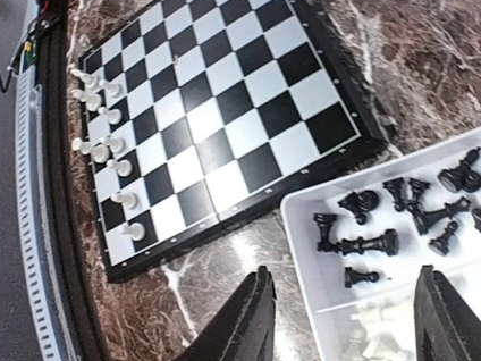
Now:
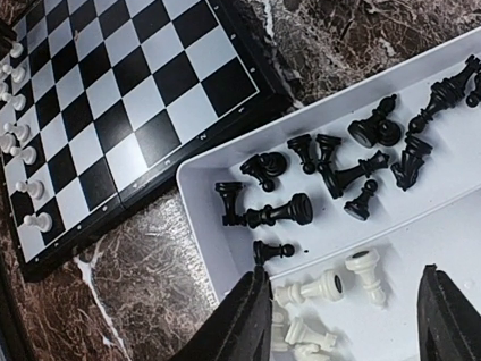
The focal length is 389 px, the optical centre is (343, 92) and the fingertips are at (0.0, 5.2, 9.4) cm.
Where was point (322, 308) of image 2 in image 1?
[398, 329]
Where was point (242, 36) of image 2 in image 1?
[344, 82]
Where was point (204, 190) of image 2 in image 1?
[303, 219]
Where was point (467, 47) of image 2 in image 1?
out of view
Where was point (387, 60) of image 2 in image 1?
[474, 114]
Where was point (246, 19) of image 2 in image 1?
[346, 64]
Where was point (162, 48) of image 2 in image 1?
[266, 84]
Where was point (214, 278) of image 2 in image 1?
[309, 300]
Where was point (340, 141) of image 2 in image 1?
[429, 185]
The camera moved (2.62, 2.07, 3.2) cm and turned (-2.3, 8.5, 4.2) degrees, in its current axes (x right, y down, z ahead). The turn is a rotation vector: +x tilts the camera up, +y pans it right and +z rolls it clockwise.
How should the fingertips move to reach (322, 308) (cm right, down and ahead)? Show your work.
Match in image 1: (398, 329)
Lens distortion: too large to triangulate
Depth ~ 20.8 cm
Right of the camera ~ -1.2 cm
Down from the camera ~ 12.9 cm
Offset = (right, down, depth) - fingertips = (-1.2, 12.9, 20.8) - (0.0, 5.2, 9.4) = (-1.2, 7.7, 11.4) cm
Would the fingertips close on that exact spot? no
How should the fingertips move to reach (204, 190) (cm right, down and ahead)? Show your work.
Match in image 1: (303, 219)
Lens distortion: too large to triangulate
Depth ~ 22.8 cm
Right of the camera ~ -8.7 cm
Down from the camera ~ 6.1 cm
Offset = (right, down, depth) - fingertips = (-8.7, 6.1, 22.8) - (0.0, 5.2, 9.4) = (-8.7, 0.9, 13.4) cm
Would the fingertips close on that exact spot? no
